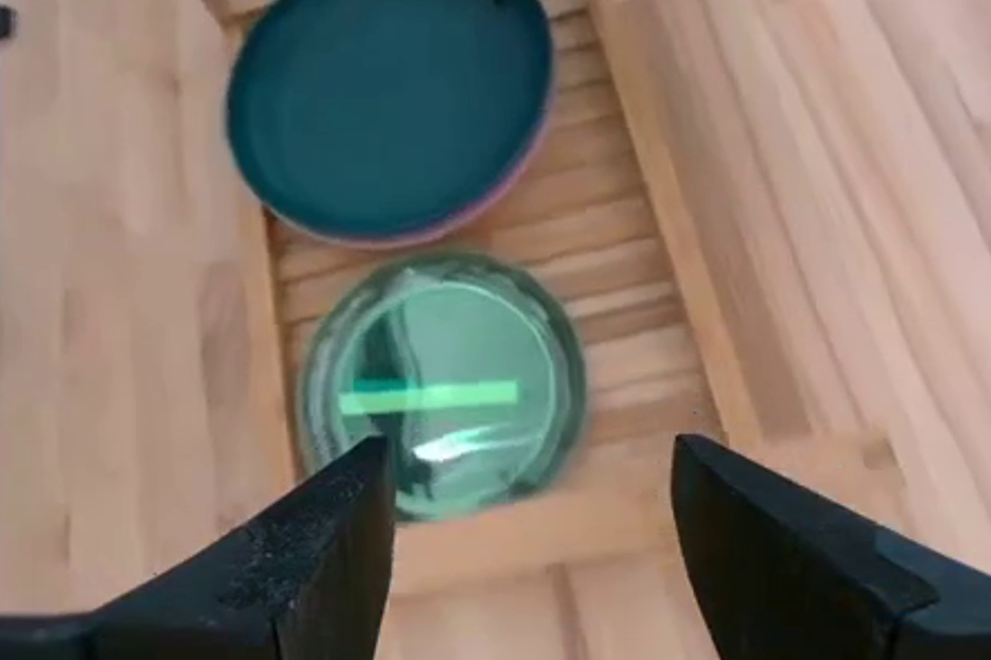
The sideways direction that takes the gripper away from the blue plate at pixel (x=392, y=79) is right.
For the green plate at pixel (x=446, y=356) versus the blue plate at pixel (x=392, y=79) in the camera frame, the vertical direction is down.
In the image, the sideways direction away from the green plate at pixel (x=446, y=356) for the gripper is right.
